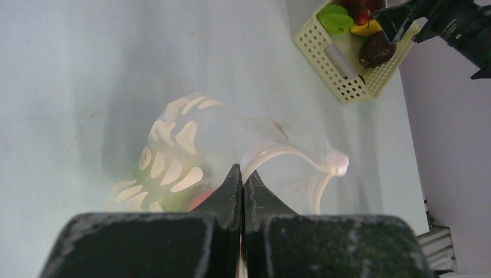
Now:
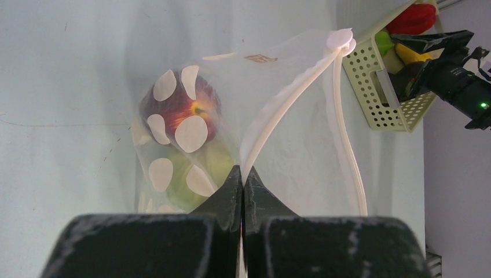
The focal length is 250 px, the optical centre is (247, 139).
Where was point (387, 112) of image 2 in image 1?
[350, 84]
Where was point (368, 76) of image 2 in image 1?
[322, 53]
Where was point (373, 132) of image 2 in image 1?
[345, 107]
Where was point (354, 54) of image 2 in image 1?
[305, 35]
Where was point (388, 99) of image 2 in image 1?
[345, 72]
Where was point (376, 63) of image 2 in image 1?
[324, 39]
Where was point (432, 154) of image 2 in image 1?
[421, 125]
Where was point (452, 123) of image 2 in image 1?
[434, 89]
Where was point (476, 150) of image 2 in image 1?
[462, 112]
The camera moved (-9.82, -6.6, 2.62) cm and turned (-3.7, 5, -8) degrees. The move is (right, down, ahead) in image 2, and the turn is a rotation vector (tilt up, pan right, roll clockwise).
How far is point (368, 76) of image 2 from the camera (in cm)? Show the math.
Match in image 1: (322, 53)
Lens distortion: small
With the camera's turn undone = (322, 53) rotated by (3.7, -5, 8) degrees = (312, 47)
Shift in x = 312 - 368 = -56 px
Pixels from centre = 312 - 247 = 65 px
Depth = (focal length · move right - pixels from centre · move ahead) / shift = (250 · (-9.82) - 65 · 2.62) / (-56) = (-2455 - 170.3) / (-56) = -2625.3 / (-56) = 46.9 cm
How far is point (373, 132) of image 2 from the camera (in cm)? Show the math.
Match in image 1: (345, 107)
Lens distortion: small
With the camera's turn undone = (345, 107) rotated by (3.7, -5, 8) degrees = (326, 104)
Shift in x = 326 - 373 = -47 px
Pixels from centre = 326 - 247 = 79 px
Depth = (focal length · move right - pixels from centre · move ahead) / shift = (250 · (-9.82) - 79 · 2.62) / (-47) = (-2455 - 206.98) / (-47) = -2661.98 / (-47) = 56.6 cm
